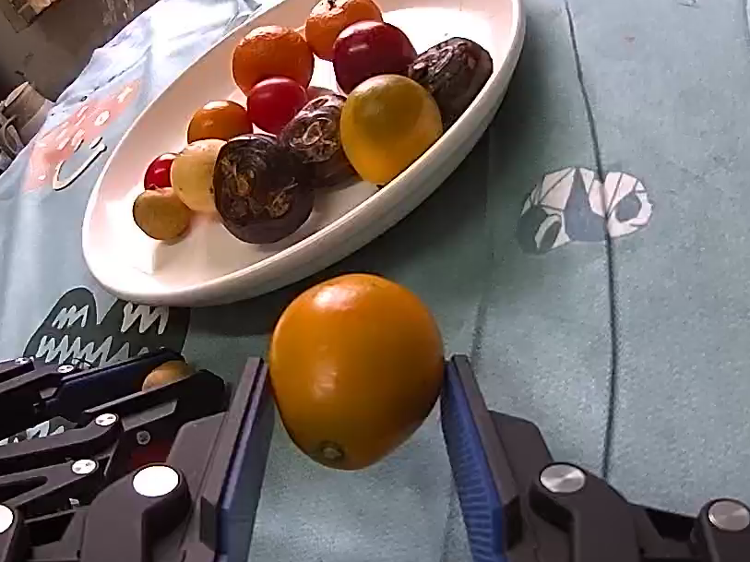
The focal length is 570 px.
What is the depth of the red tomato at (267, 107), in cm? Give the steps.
Physical span ~ 2.9 cm
Edges: (253, 122), (293, 81)
Span in pixels = sqrt((293 - 253)**2 + (122 - 81)**2) = 57 px
Depth = focal length * physical span / span in pixels = 570 * 2.9 / 57 = 29.0 cm
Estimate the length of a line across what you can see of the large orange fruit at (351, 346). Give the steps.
Physical span ~ 3.8 cm
Edges: (332, 278), (383, 456)
Span in pixels = sqrt((383 - 332)**2 + (456 - 278)**2) = 185 px
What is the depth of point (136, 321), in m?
0.266
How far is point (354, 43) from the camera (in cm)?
25.1
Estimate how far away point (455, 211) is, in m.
0.205
